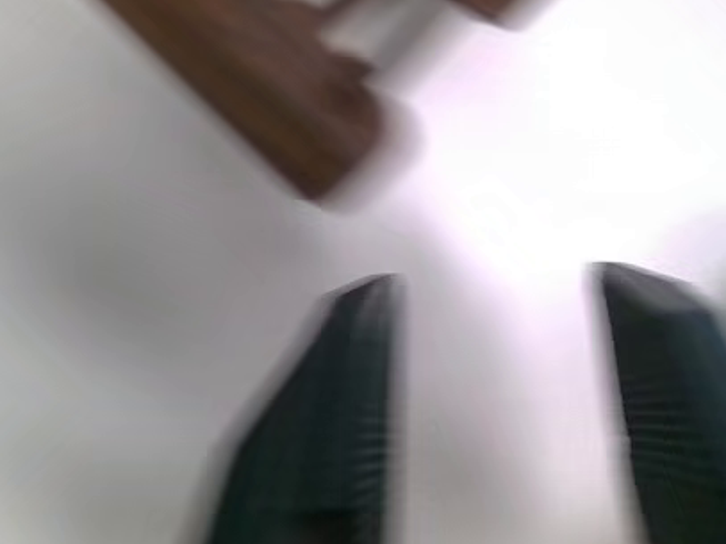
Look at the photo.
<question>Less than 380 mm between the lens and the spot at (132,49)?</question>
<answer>yes</answer>
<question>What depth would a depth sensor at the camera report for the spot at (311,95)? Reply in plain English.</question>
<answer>It's about 149 mm away.</answer>
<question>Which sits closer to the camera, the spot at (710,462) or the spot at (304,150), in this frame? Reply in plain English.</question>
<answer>Should be the spot at (710,462).</answer>
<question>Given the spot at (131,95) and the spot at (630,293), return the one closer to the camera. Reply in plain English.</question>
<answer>It looks like the spot at (630,293) is nearer.</answer>
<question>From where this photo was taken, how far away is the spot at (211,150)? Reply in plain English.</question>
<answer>Roughly 156 mm from the viewpoint.</answer>
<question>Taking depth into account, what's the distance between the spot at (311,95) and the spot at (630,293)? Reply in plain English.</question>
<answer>I'd say 88 mm.</answer>
